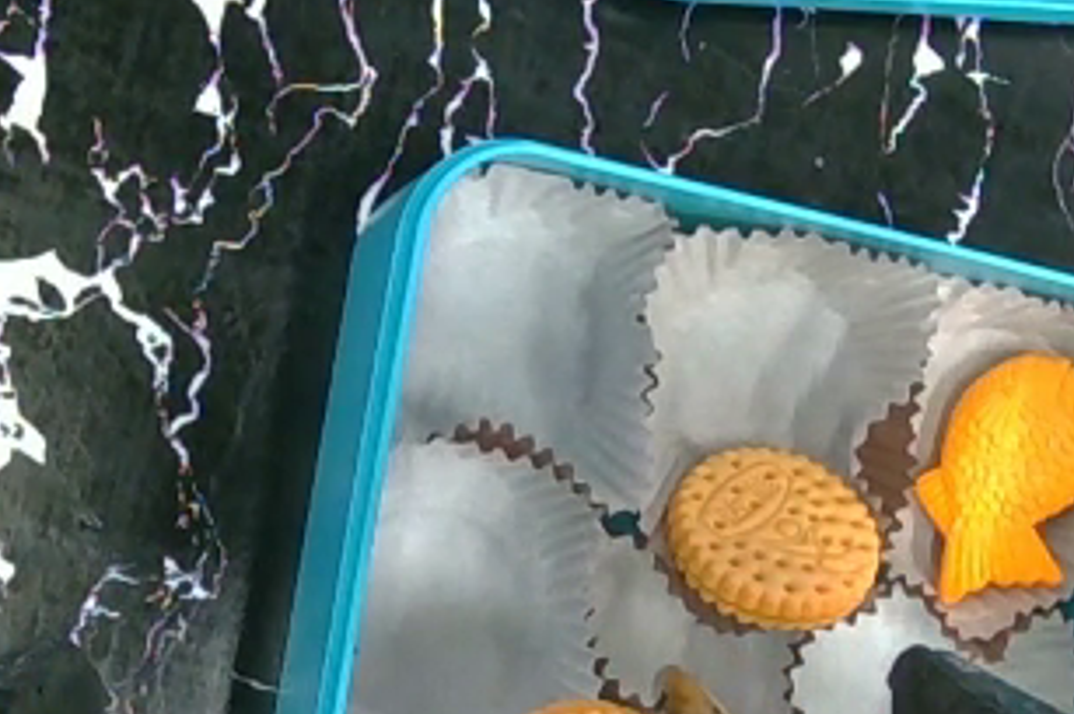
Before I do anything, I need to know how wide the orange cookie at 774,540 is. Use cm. About 4.7 cm, judging by the image.
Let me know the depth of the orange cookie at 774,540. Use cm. The depth is 29.7 cm.
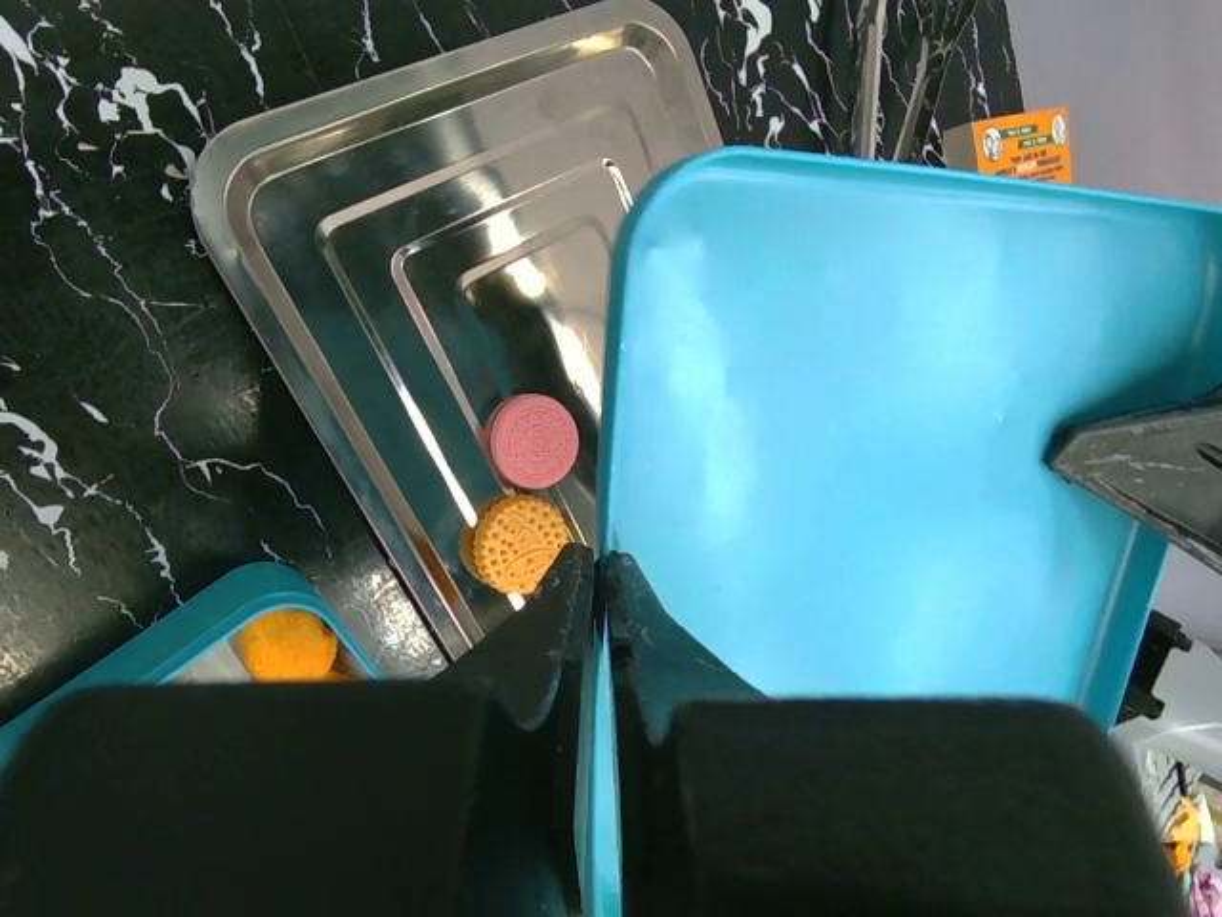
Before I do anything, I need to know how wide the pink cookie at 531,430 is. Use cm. About 4.5 cm, judging by the image.
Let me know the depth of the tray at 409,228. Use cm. The depth is 32.4 cm.
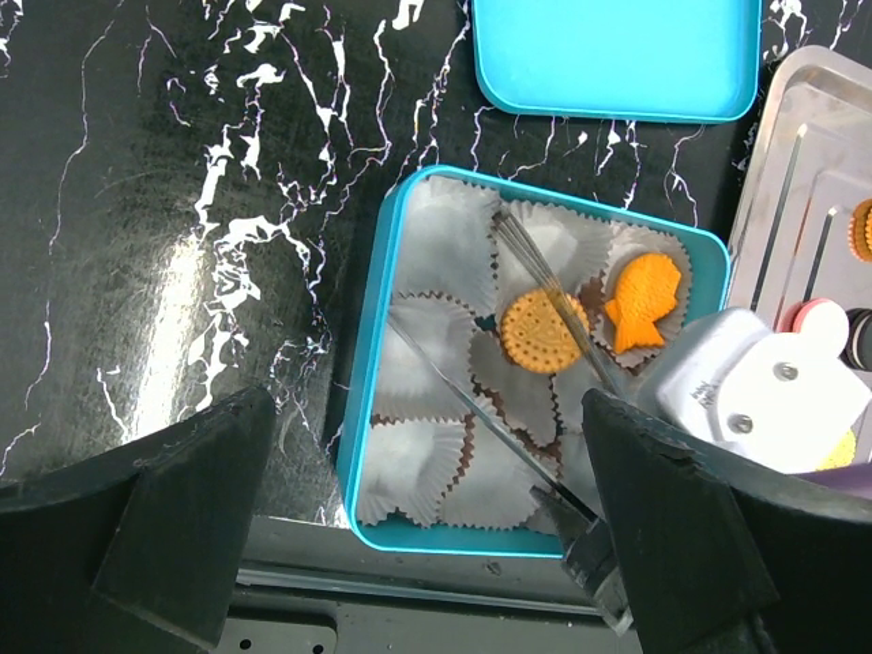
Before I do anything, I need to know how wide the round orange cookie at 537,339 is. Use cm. About 3.6 cm, judging by the image.
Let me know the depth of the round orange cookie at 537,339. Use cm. The depth is 29.3 cm.
